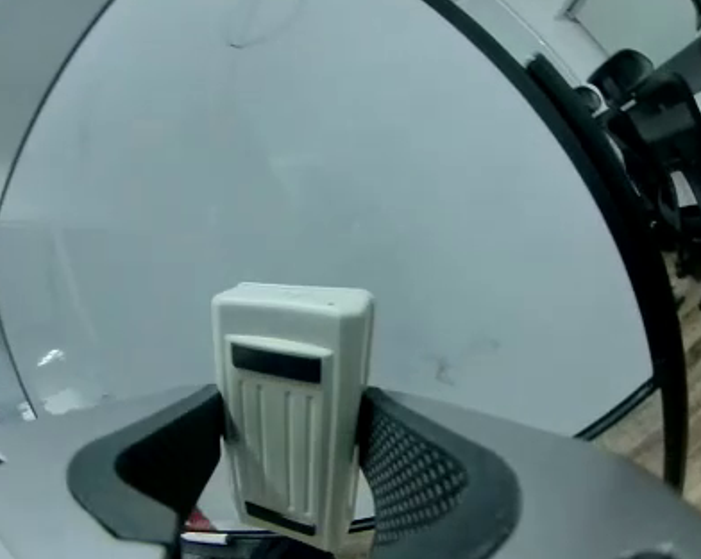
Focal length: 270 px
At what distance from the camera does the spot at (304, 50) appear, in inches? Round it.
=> 8 inches or so.
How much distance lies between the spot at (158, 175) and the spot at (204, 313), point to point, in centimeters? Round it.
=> roughly 17 centimeters
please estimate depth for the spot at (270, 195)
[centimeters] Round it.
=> Depth: 23 centimeters.
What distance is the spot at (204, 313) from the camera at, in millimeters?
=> 263 millimeters from the camera.
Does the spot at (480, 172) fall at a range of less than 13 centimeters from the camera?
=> nope
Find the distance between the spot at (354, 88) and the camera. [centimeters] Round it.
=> Its depth is about 21 centimeters.
